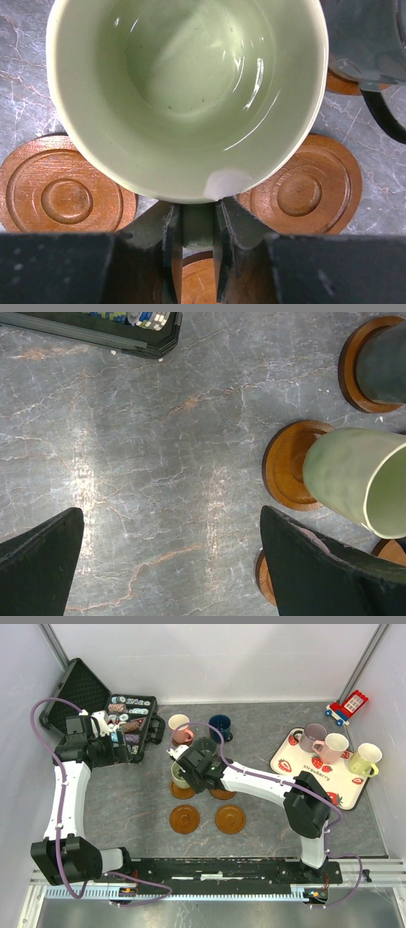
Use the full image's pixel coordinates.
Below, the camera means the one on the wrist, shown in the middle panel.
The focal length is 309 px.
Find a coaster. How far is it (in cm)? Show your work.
Pixel: (287, 474)
Edges: (288, 507), (302, 420)
Size in the image = √((302 - 288)² + (507 - 420)²) = 88 px
Real size ≈ 10.4 cm
Distance from the camera = focal length · real size / size in the image = 309 · 10.4 / 88 = 36.5 cm
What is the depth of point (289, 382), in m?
0.354
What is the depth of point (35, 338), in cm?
30.2
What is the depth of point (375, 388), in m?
0.335
